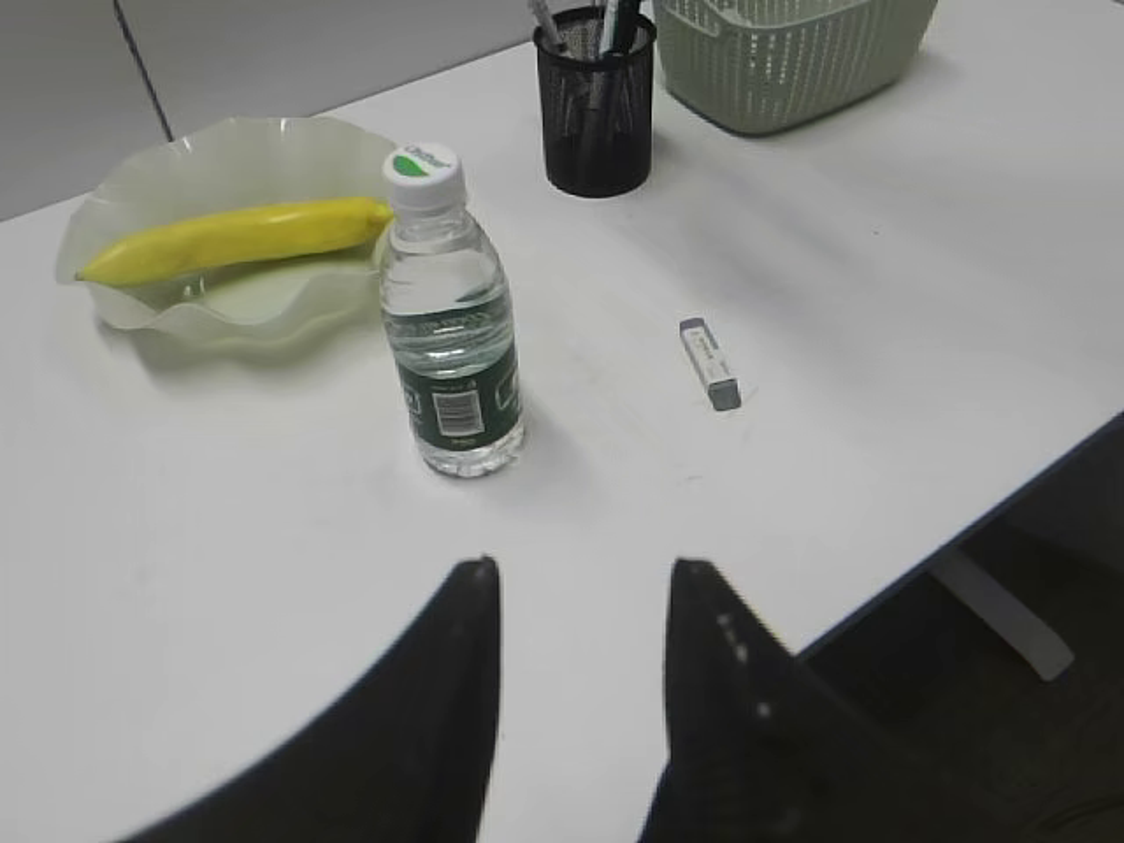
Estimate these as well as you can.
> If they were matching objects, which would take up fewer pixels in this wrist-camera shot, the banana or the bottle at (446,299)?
the banana
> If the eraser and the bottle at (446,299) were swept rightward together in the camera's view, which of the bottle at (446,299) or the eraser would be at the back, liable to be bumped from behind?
the bottle
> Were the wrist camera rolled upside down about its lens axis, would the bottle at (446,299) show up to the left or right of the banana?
left
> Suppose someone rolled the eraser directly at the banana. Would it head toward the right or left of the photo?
left
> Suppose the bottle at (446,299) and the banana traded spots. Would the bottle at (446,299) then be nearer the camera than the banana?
no
